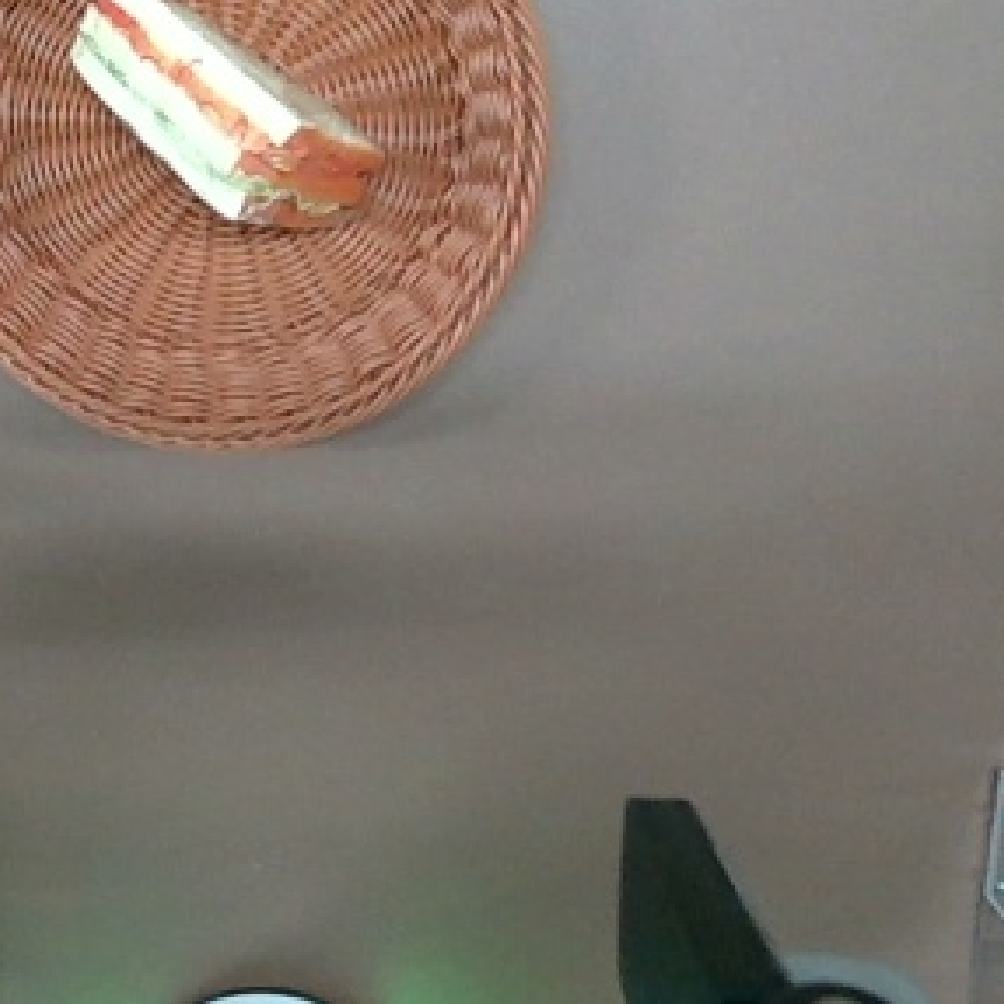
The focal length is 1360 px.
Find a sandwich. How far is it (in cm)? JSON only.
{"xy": [225, 103], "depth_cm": 53.8}
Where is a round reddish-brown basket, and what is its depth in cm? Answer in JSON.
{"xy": [22, 281], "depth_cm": 64.4}
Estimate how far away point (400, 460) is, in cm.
68.9
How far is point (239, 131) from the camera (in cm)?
53.0
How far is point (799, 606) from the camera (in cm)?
70.4
